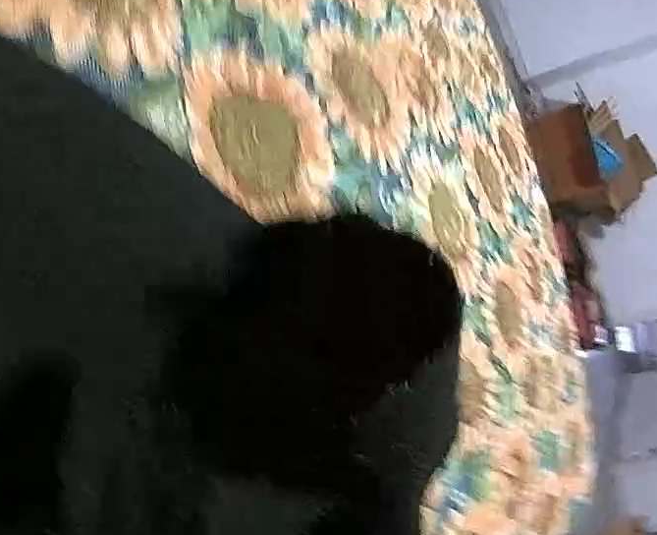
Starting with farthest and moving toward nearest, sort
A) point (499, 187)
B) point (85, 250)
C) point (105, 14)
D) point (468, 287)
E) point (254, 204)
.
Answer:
point (499, 187) > point (468, 287) > point (254, 204) > point (105, 14) > point (85, 250)

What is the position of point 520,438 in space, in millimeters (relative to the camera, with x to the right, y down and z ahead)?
(120, 99, 347)

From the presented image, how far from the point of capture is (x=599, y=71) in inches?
116.82

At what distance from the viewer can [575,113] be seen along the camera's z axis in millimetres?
2740

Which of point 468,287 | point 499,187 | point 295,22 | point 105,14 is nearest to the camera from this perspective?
point 105,14

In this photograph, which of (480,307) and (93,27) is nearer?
(93,27)

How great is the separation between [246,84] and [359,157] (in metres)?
0.067

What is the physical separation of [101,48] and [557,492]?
392mm

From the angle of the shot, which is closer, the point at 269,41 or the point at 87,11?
the point at 87,11

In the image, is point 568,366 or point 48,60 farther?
point 568,366

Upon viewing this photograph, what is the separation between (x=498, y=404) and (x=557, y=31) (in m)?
3.312

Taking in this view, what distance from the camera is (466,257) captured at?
1.097 feet

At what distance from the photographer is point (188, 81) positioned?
0.661ft

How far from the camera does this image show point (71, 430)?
0.378 ft

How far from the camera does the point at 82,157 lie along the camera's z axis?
14.0 centimetres

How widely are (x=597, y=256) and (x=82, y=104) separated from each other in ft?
10.923

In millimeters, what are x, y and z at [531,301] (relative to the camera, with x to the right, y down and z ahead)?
(145, 21, 414)

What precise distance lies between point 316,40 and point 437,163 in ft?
0.339

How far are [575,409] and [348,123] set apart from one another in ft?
1.066

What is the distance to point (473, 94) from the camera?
17.18 inches

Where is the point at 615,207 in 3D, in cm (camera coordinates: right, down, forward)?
(143.2, -33.1, 276.5)

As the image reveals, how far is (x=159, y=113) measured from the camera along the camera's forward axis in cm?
17.6

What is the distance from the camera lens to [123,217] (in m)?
0.145
